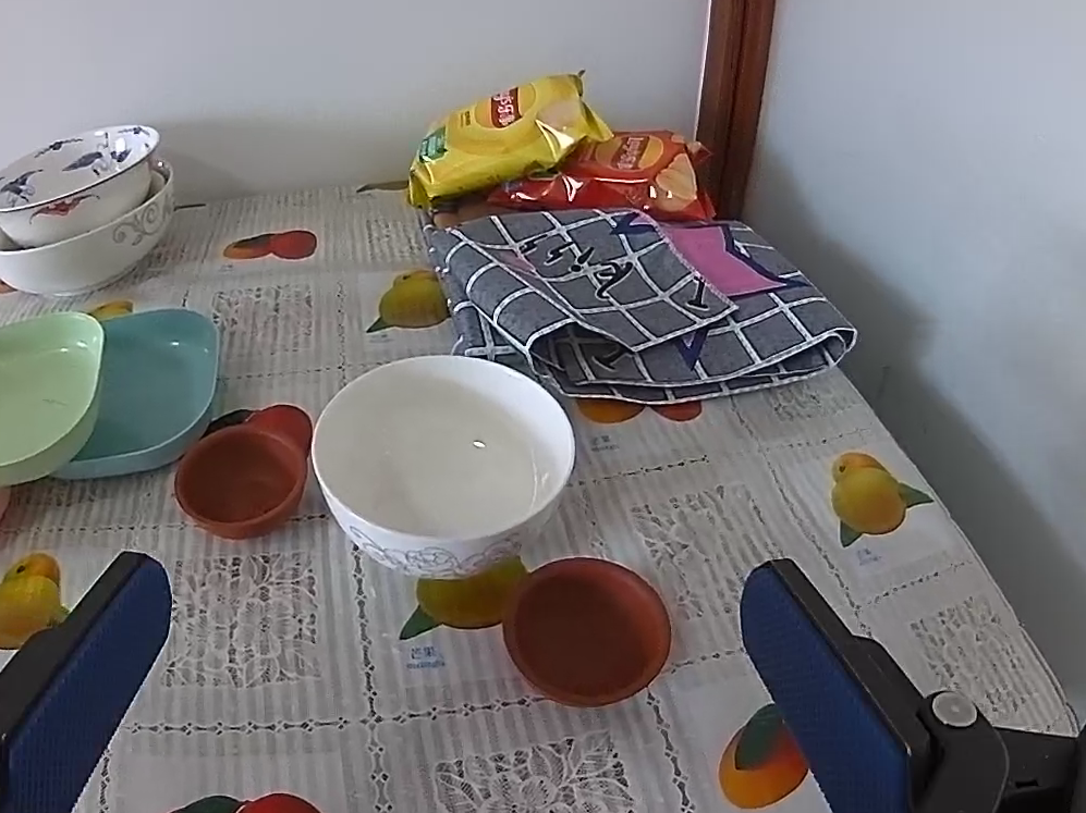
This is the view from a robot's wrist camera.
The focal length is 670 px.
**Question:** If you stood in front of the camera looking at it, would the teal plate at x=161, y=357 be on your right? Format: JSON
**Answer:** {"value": "yes"}

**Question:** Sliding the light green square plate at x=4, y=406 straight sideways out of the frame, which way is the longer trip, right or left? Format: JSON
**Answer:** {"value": "right"}

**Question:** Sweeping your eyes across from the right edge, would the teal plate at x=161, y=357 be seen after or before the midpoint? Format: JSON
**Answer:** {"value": "after"}

